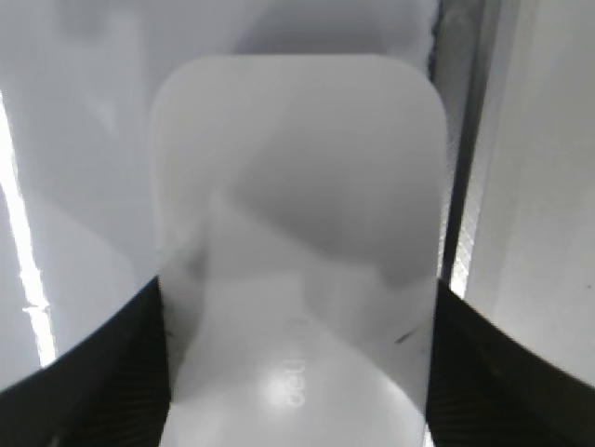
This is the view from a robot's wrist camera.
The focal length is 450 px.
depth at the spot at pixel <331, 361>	101 mm
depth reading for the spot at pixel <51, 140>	121 mm
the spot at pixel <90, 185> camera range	125 mm
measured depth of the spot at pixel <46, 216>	129 mm
